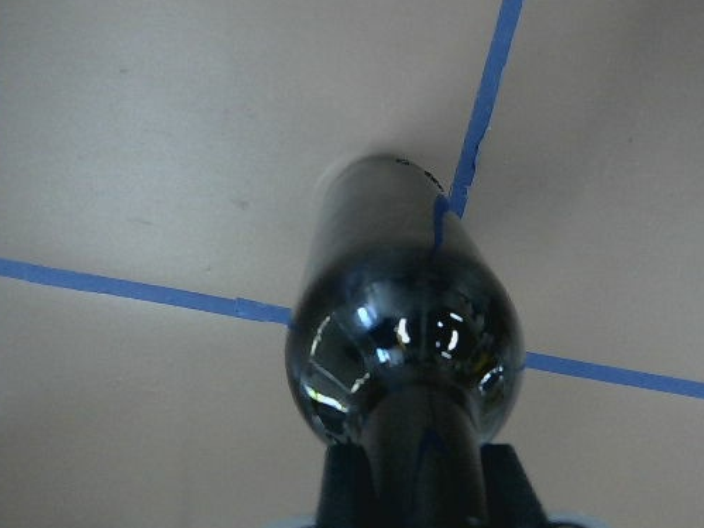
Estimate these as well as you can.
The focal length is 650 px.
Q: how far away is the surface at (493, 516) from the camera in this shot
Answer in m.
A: 0.131
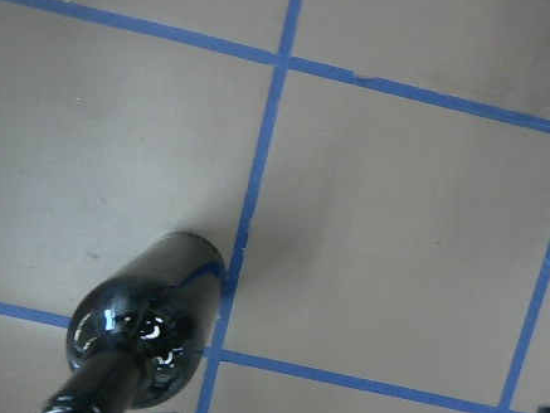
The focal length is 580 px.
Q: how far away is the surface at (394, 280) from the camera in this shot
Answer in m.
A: 0.462
